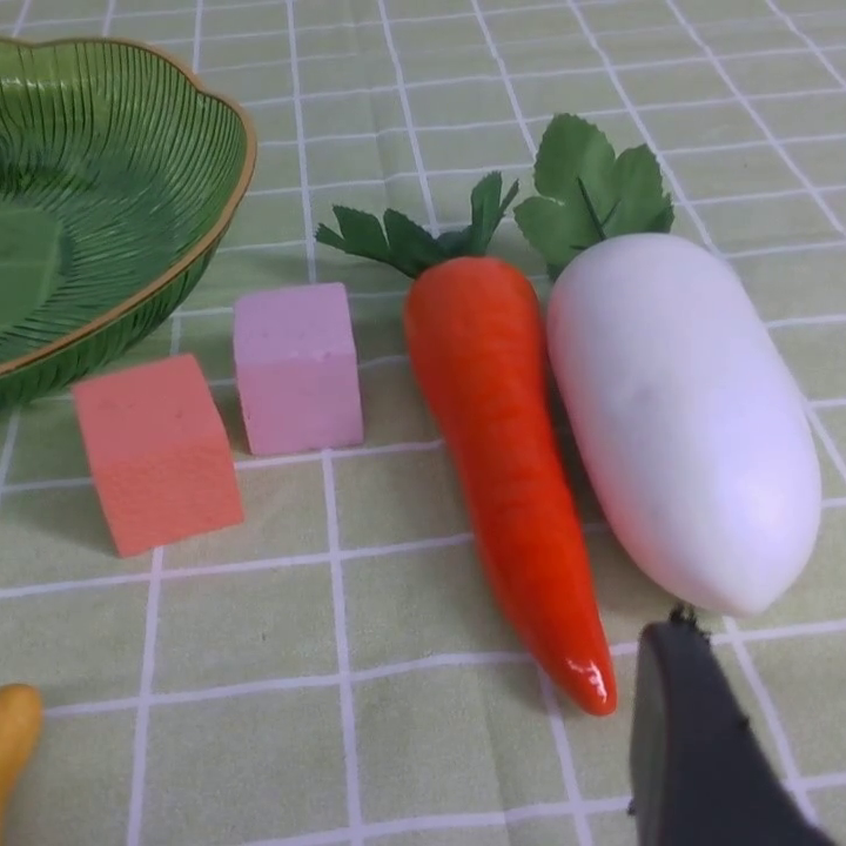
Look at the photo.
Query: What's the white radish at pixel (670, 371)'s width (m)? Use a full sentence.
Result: Measured across, the white radish at pixel (670, 371) comes to 0.06m.
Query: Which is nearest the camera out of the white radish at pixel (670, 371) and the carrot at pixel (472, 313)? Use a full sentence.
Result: Of the carrot at pixel (472, 313) and the white radish at pixel (670, 371), the one nearer the lens is the white radish.
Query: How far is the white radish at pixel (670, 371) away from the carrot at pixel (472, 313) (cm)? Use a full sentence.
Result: The straight-line distance between the white radish at pixel (670, 371) and the carrot at pixel (472, 313) is 7cm.
